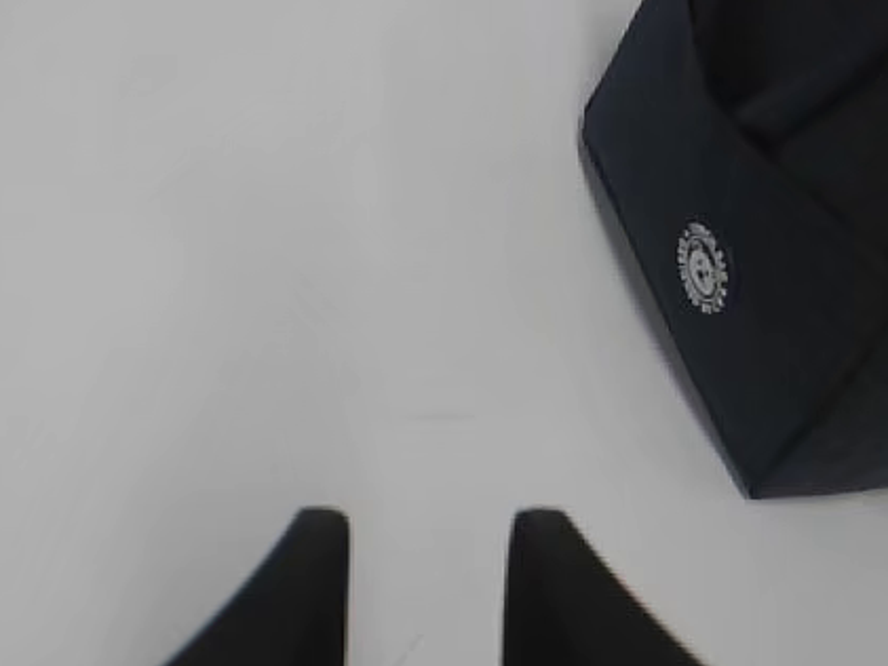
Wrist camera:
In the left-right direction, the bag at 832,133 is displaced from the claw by 4.9 inches to the right.
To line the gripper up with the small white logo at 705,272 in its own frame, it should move 4.2 inches to the right and 2.3 inches down.
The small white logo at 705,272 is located 11.3 inches from the end effector's fingertips.
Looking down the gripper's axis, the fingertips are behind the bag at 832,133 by 8.3 inches.
